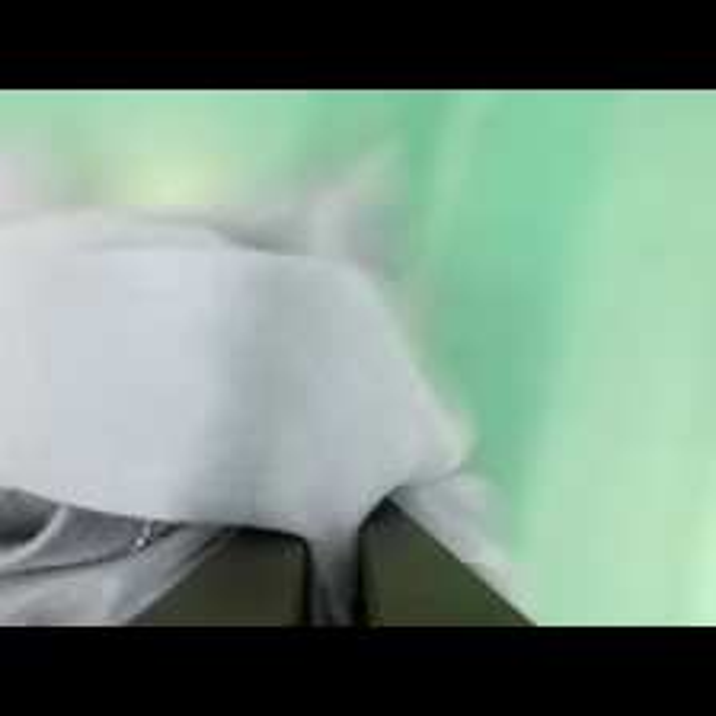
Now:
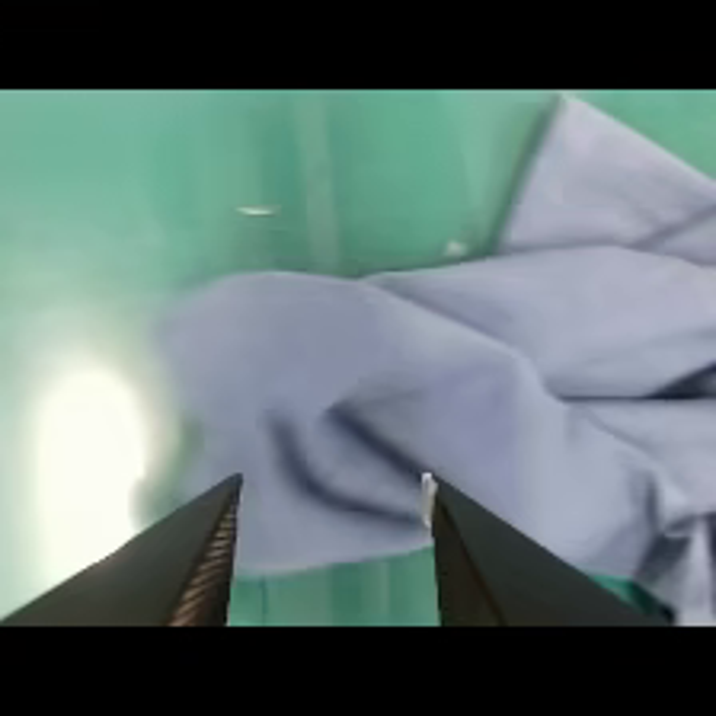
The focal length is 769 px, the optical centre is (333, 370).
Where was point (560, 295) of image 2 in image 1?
out of view
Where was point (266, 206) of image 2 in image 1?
out of view
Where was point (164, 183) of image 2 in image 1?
out of view
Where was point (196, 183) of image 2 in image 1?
out of view
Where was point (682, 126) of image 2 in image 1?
out of view
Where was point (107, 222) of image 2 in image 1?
out of view
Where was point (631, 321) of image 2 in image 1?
out of view
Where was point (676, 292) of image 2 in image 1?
out of view
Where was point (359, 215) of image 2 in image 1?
out of view
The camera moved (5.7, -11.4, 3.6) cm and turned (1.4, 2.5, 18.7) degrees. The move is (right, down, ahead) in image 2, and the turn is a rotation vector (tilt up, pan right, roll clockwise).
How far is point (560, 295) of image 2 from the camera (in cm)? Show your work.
Same point in image 1: out of view, so can't triangulate
Estimated depth ≈ 30.6 cm
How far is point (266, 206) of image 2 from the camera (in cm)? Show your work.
Same point in image 1: out of view, so can't triangulate
Estimated depth ≈ 30.4 cm
